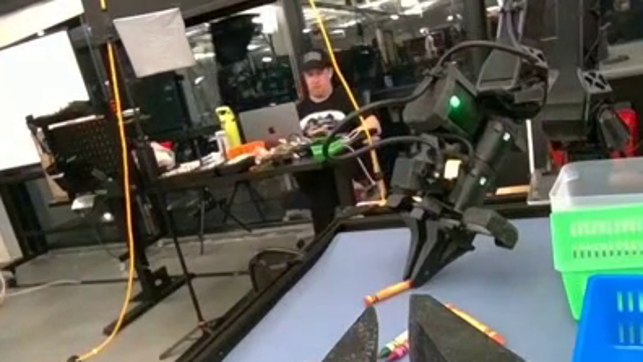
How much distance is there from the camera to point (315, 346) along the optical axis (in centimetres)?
49.1

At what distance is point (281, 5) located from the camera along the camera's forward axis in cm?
346.8

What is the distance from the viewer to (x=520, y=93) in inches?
22.47

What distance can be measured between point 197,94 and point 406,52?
4.769 feet

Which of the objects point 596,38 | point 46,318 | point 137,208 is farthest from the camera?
point 46,318

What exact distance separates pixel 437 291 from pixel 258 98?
3.23m

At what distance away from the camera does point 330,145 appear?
7.417 feet

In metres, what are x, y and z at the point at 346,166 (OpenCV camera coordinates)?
(0.113, -0.061, 2.377)

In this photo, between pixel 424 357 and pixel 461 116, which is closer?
pixel 424 357

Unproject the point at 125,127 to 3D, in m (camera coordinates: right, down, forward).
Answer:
(-0.832, -0.223, 2.279)

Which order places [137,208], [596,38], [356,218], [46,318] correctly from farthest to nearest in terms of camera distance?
[46,318]
[137,208]
[356,218]
[596,38]

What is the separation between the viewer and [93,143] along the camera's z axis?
2.34 metres

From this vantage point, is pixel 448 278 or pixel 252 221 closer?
pixel 448 278

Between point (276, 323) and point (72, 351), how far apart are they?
8.082 ft

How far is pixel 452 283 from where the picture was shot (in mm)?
565

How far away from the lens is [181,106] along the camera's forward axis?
3.69 m

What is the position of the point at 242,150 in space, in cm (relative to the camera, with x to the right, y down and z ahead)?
(-37.0, -14.0, 250.6)

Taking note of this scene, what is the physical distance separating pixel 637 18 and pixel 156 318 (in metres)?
3.28

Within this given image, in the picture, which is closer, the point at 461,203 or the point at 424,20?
the point at 461,203

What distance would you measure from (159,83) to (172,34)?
0.36 metres

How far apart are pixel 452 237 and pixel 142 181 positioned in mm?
2037

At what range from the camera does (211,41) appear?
3695mm

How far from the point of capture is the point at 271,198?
154.47 inches
